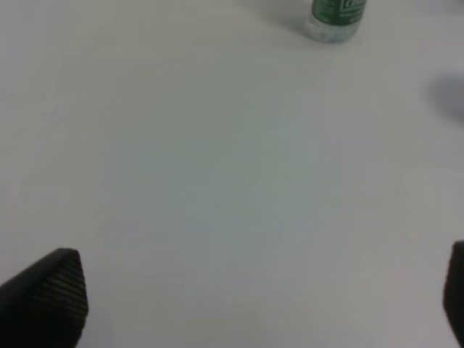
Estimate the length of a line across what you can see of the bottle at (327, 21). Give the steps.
Real size ≈ 6.4 cm
Edges: (306, 21), (359, 21)
Size in the image = 359 - 306 = 53 px
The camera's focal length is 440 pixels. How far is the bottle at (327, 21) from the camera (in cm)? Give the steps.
Depth = focal length · real size / size in the image = 440 · 6.4 / 53 = 53.1 cm
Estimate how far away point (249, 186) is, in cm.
39.4
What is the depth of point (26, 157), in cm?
40.3
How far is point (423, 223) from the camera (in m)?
0.378
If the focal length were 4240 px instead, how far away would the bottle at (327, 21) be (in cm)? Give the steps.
Depth = focal length · real size / size in the image = 4240 · 6.4 / 53 = 512.0 cm
